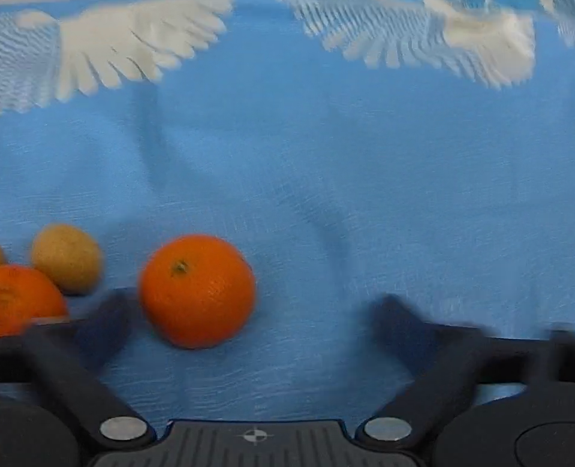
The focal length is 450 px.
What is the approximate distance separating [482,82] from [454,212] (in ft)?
0.48

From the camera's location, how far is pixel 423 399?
0.07 meters

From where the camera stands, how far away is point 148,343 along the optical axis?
13.7 centimetres

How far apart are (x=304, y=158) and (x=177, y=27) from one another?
148 millimetres

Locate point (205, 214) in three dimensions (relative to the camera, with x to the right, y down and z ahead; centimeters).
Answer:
(-3.2, -0.7, 17.5)

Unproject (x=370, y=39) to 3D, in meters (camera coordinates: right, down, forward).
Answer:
(0.061, -0.136, 0.293)

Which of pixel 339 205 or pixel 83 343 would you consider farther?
pixel 339 205

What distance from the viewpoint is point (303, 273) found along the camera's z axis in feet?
0.53

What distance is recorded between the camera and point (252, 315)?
0.15 m

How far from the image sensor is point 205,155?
0.643 feet

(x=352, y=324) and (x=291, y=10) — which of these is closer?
(x=352, y=324)

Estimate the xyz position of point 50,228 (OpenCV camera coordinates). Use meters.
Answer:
(-0.086, -0.001, 0.148)

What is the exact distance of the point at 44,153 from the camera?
0.19 metres

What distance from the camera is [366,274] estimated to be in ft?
0.54

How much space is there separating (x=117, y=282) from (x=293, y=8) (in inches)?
9.74

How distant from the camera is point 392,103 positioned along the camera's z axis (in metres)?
0.24

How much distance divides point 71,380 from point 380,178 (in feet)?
0.52

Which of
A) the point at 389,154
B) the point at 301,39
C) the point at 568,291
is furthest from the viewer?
the point at 301,39

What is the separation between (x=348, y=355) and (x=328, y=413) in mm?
21

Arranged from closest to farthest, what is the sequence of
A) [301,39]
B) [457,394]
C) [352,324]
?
[457,394]
[352,324]
[301,39]

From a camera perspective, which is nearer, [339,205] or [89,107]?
[339,205]

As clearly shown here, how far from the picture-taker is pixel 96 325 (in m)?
0.10

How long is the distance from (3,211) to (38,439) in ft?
0.48
